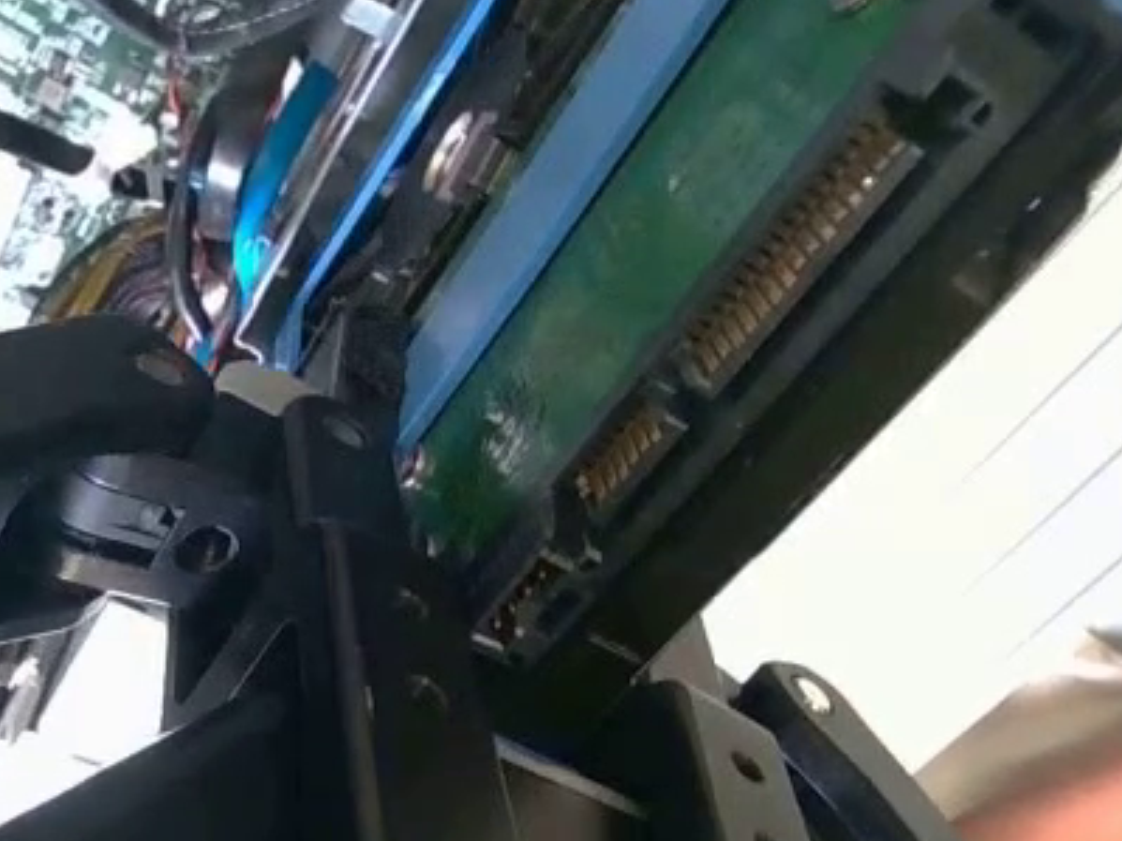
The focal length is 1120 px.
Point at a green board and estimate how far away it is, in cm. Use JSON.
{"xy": [783, 60], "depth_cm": 9.8}
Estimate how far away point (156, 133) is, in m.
0.32
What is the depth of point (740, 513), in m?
0.10
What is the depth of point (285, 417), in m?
0.12
